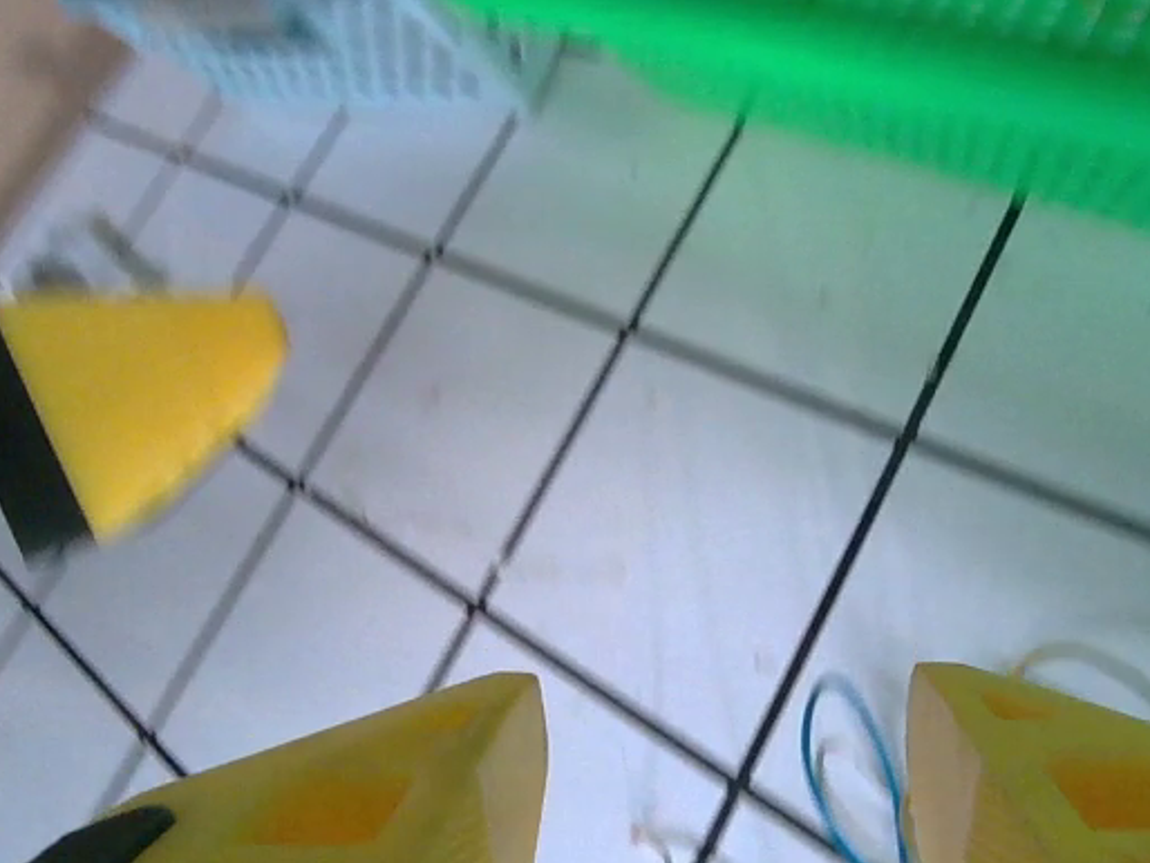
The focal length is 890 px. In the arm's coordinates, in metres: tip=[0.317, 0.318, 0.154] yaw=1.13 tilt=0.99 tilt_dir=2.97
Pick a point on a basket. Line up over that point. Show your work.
Basket: at (994, 12)
Where the gripper would land: (947, 780)
Offset right in the image ≈ 0.047 m
Offset up in the image ≈ 0.216 m
Image right, in the arm's axes = (cos(yaw), sin(yaw)) = (cos(1.13), sin(1.13)) = (0.427, 0.904)
Image up, in the arm's axes = (-sin(yaw), cos(yaw)) = (-0.904, 0.427)
Move = offset right × image right + offset up × image up = 0.047 × (0.427, 0.904) + 0.216 × (-0.904, 0.427) = (-0.175, 0.135) m
Goal = tip + move = (0.317, 0.318) + (-0.175, 0.135) = (0.142, 0.453) m
Length of the move = √((-0.175)² + 0.135²) = 0.221 m
Lined up already (within 0.02 m)? 0.221 ≥ 0.02, so no
